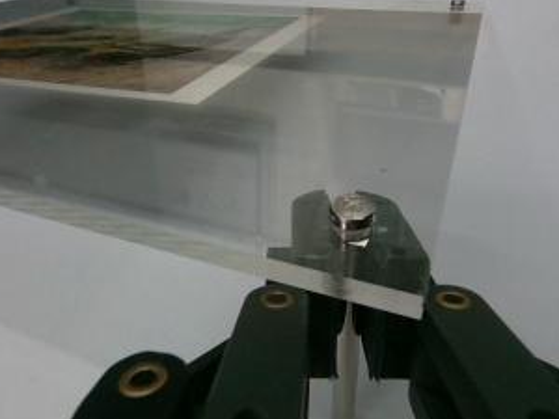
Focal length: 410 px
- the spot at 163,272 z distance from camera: 6.0 inches.
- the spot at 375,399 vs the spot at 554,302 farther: The spot at 554,302.
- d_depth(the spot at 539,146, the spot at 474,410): 4.4 inches.
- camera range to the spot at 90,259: 6.4 inches.
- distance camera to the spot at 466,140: 6.7 inches.
